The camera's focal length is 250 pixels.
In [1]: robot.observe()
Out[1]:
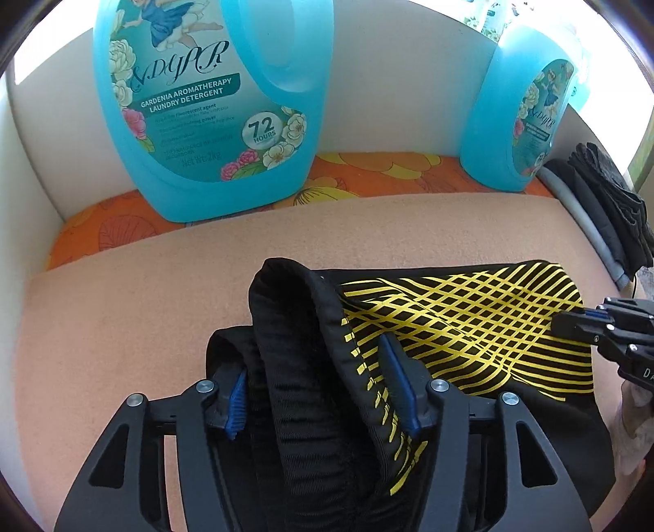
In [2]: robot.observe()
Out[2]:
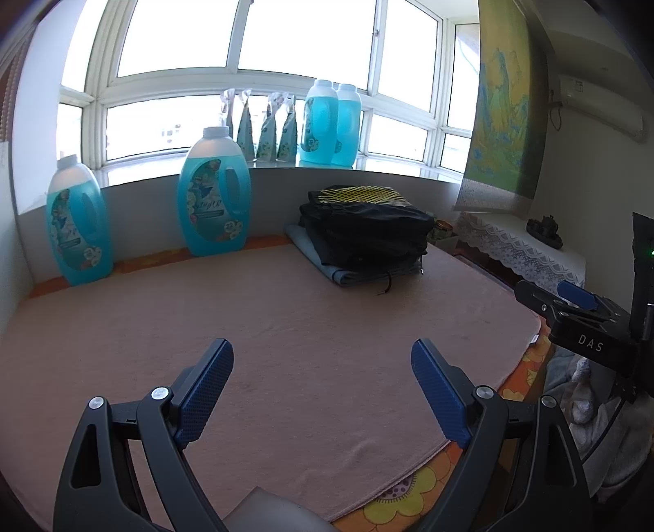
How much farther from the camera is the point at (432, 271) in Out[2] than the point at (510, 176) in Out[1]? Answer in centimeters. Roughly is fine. 34
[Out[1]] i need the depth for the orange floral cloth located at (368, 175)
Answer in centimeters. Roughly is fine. 23
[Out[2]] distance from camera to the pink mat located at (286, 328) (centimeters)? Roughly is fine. 35
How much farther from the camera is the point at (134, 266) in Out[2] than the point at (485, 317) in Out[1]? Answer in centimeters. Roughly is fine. 32
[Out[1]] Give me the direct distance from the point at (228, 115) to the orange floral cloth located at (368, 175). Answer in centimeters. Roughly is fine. 15
